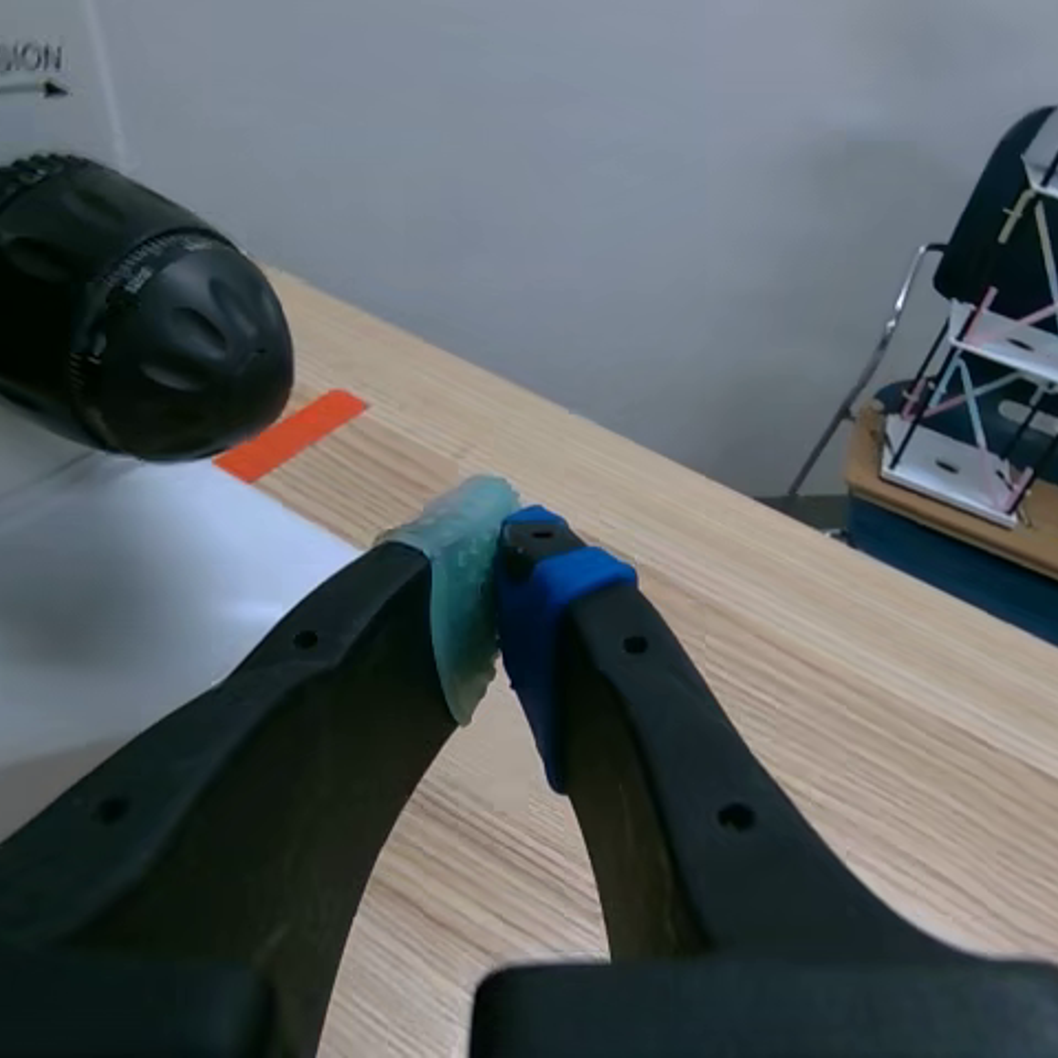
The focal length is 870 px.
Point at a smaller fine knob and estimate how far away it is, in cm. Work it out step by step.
Location: (232, 336)
Edges: (52, 431), (170, 202)
Apparent span = √((170 - 52)² + (431 - 202)²) = 258 px
Actual span ≈ 5.3 cm
Depth = focal length × actual span / apparent span = 870 × 5.3 / 258 = 17.9 cm
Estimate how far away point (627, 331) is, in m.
1.262
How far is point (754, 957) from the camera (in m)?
0.055
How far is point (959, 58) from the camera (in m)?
1.019
